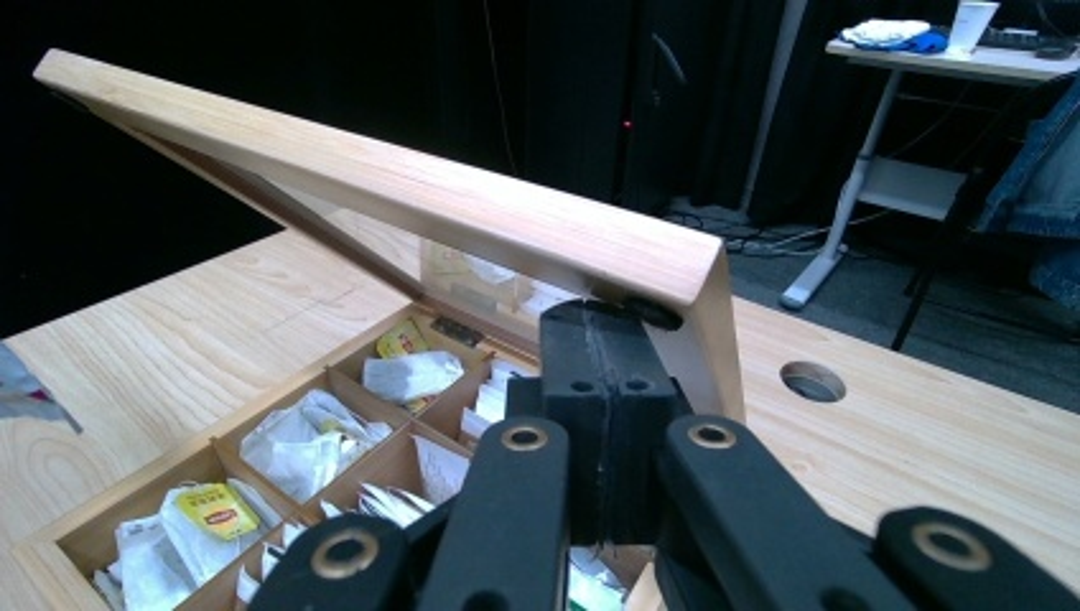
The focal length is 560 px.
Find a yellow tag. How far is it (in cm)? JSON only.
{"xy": [212, 505], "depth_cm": 25.6}
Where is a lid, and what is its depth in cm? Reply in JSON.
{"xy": [510, 222], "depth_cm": 9.6}
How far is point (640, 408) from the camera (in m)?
0.078
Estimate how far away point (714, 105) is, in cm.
220.0
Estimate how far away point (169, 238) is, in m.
0.907
